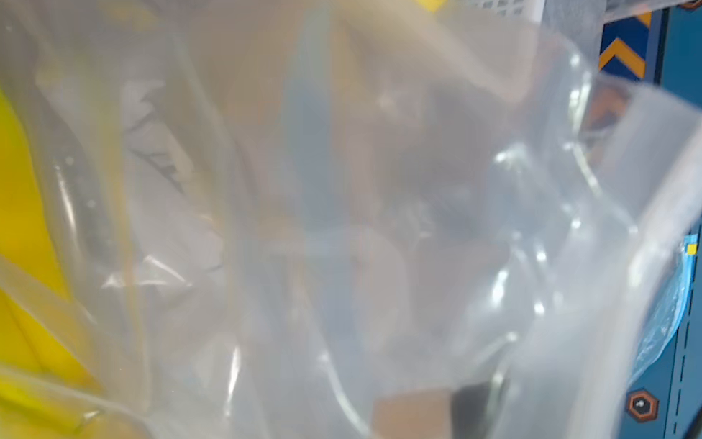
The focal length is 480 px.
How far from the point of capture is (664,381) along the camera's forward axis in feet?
2.196

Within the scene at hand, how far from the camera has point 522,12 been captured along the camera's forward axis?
1.450 ft

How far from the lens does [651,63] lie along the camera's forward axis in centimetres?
80.2

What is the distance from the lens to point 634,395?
689 millimetres

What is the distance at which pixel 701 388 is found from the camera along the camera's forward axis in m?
0.635

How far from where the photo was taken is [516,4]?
1.468 ft

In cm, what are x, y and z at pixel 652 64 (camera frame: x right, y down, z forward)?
(48.7, -23.0, 80.1)

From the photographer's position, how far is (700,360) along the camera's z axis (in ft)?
2.119

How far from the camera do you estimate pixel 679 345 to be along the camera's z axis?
668 mm

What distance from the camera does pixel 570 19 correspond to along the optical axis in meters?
0.719
